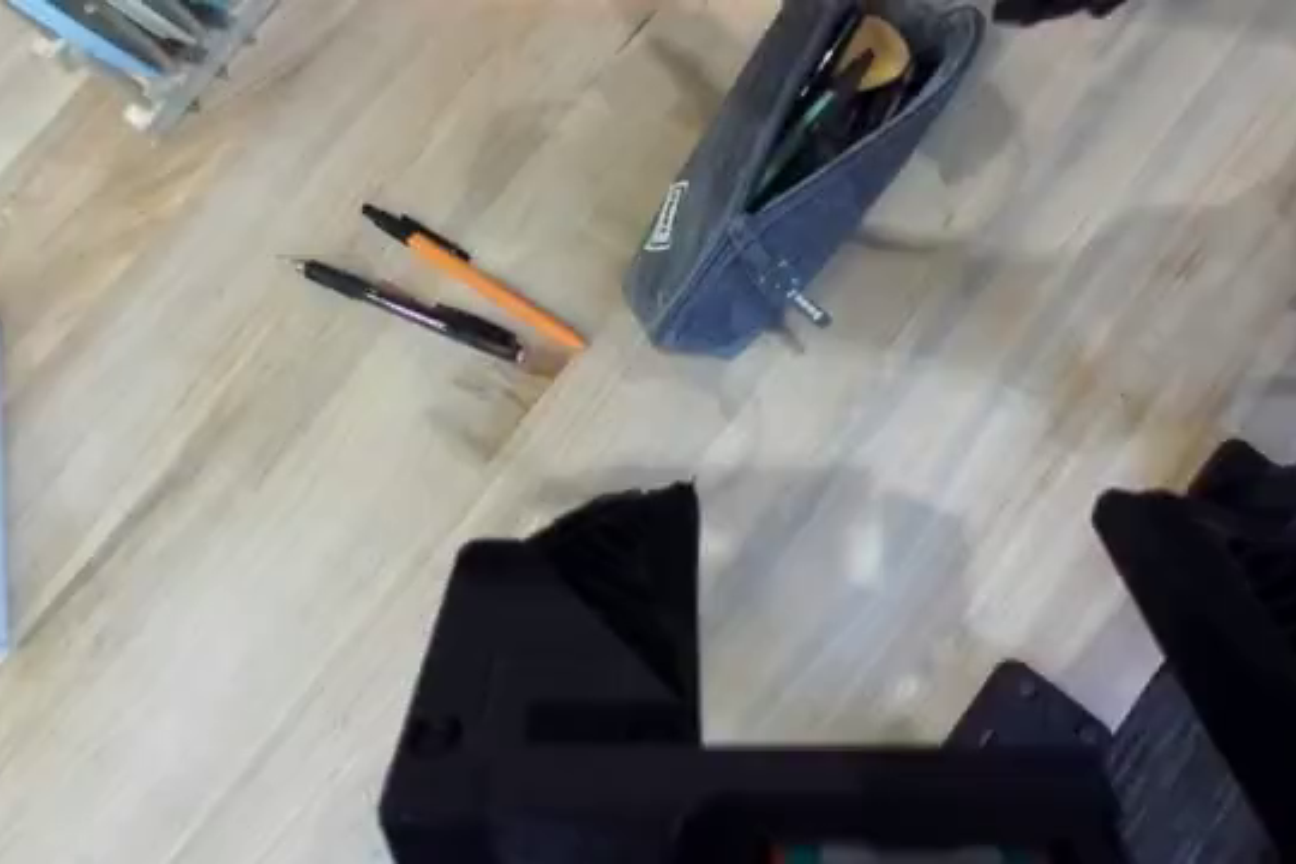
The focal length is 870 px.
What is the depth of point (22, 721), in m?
0.459
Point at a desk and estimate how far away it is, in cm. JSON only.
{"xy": [949, 457], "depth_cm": 48.5}
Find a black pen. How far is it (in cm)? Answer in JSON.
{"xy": [409, 306], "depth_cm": 48.2}
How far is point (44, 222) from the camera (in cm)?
48.7
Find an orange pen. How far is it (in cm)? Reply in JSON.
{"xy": [481, 284], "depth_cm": 48.2}
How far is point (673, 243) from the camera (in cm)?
43.2
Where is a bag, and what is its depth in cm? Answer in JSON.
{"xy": [778, 217], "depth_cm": 40.4}
